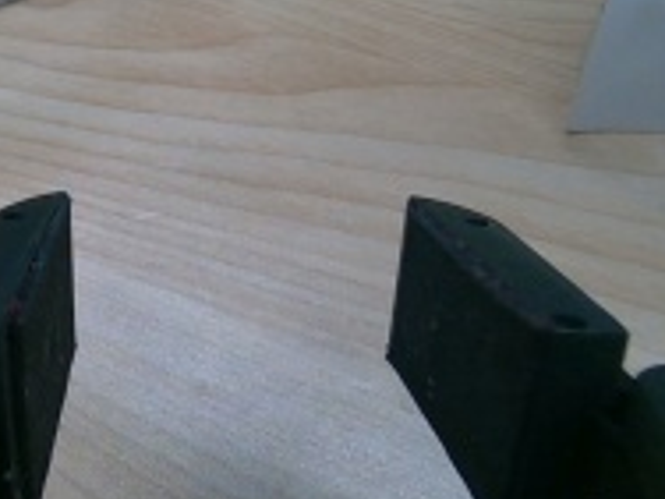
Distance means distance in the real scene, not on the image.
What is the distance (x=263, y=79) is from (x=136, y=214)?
0.053 m

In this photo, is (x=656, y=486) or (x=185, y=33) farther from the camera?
(x=185, y=33)

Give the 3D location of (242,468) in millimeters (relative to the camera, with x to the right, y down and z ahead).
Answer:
(-16, 37, 131)

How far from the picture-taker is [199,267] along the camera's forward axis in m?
0.157

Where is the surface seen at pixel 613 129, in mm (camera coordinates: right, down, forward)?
(61, -27, 187)

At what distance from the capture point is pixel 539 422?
78 millimetres

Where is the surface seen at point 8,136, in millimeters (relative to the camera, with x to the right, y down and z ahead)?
(-79, -28, 176)

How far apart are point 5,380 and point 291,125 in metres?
0.125

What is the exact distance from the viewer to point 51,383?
0.273ft

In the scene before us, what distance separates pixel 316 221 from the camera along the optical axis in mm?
166

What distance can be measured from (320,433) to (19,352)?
0.249 ft

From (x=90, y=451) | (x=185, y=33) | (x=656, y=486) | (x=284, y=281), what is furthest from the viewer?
(x=185, y=33)

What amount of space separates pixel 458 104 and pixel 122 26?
0.092 m

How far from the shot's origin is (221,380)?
14.1 centimetres

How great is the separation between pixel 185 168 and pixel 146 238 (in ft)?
0.072

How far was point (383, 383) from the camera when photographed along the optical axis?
0.144m

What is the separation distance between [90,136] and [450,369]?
119mm

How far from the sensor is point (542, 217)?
0.561 ft

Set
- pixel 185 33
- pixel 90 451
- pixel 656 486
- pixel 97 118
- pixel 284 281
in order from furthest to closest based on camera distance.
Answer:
pixel 185 33 > pixel 97 118 > pixel 284 281 > pixel 90 451 > pixel 656 486

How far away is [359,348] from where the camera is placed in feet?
0.484

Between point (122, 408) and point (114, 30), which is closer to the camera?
point (122, 408)

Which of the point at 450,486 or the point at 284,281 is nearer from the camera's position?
the point at 450,486

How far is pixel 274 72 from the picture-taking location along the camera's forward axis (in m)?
0.196
